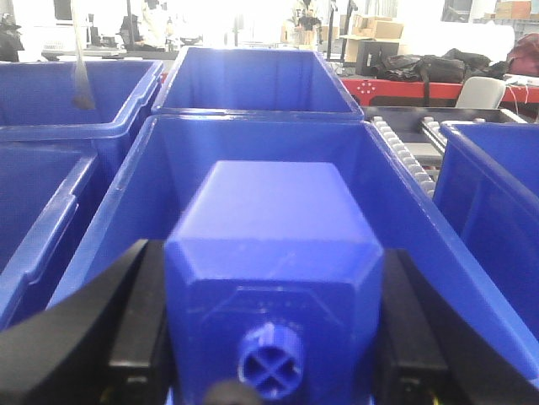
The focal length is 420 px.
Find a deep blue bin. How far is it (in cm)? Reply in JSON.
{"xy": [51, 228], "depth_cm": 38.7}
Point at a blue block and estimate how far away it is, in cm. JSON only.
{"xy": [274, 252], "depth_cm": 7.8}
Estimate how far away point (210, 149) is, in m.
0.64
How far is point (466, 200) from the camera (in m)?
0.58
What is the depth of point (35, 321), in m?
0.07
